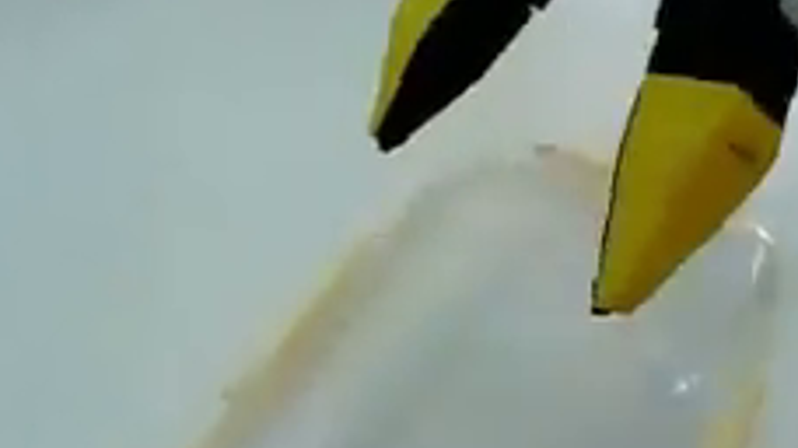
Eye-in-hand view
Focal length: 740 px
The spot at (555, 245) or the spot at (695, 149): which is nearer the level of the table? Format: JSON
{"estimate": "spot at (555, 245)"}
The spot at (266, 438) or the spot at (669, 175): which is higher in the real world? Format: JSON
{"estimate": "spot at (669, 175)"}
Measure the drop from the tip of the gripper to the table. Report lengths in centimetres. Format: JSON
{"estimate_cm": 10}
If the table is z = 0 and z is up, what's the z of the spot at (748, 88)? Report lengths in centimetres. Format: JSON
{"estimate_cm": 14}
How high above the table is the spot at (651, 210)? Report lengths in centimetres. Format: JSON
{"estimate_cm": 12}
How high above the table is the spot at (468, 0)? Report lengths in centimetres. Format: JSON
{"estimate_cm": 13}
